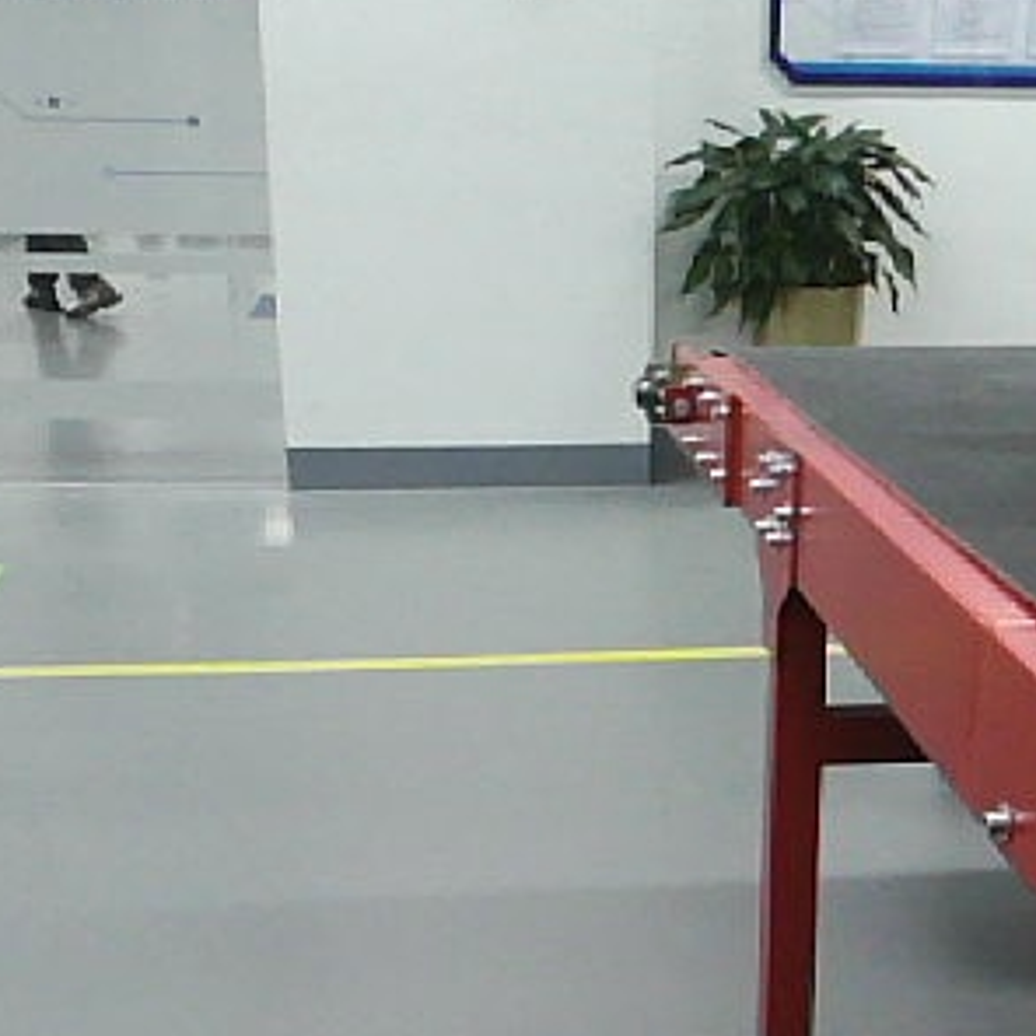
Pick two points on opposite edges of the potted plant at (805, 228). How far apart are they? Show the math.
Real span ≈ 55.6 cm
Opposite edges: (668, 214), (901, 239)
Span in pixels = √((901 - 668)² + (239 - 214)²) = 234 px
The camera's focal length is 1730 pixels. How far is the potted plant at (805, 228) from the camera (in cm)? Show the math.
Distance = focal length · real span / span in pixels = 1730 · 55.6 / 234 = 411.1 cm
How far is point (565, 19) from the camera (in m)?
3.98
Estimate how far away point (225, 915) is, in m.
2.11
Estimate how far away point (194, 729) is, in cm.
270.7
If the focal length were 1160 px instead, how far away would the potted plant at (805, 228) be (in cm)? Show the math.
Distance = focal length · real span / span in pixels = 1160 · 55.6 / 234 = 275.6 cm
